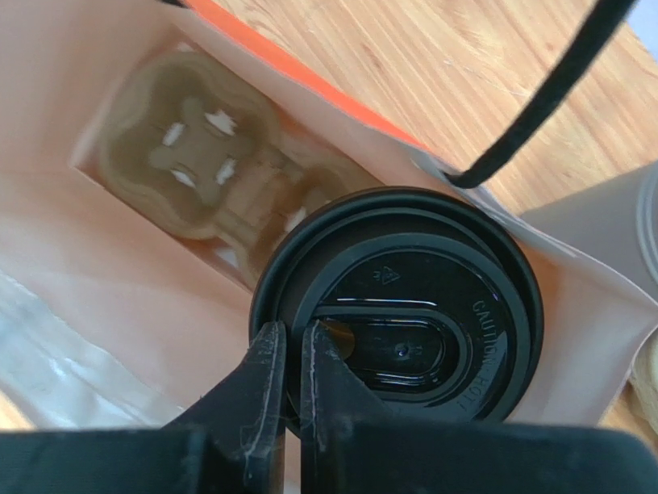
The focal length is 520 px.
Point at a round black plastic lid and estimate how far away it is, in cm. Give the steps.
Pixel: (400, 268)
Edge pixels: (253, 307), (540, 302)
Size in pixels = sqrt((540 - 253)**2 + (307 - 302)**2) = 287 px
Physical size ~ 8.3 cm
Distance = focal length * physical size / size in pixels = 520 * 8.3 / 287 = 15.0 cm
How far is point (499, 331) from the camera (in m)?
0.15
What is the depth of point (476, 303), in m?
0.15
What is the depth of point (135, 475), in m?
0.03
